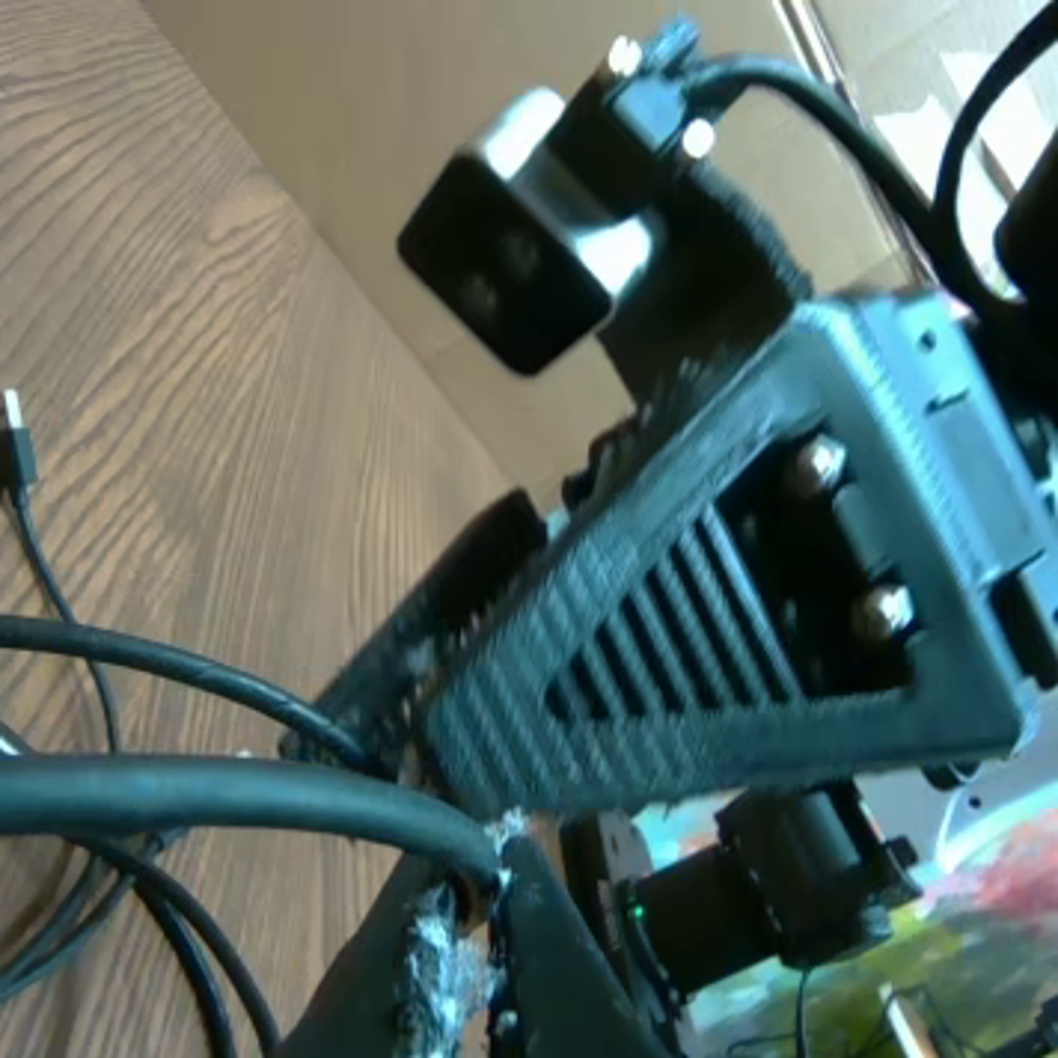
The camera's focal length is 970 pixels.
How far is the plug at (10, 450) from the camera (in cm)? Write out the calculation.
Physical size ≈ 3.2 cm
Edges: (4, 390), (15, 491)
Size in the image = √((15 - 4)² + (491 - 390)²) = 102 px
Depth = focal length × physical size / size in the image = 970 × 3.2 / 102 = 30.4 cm
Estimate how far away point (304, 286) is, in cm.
71.9
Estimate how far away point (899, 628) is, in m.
0.124
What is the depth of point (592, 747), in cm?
11.4
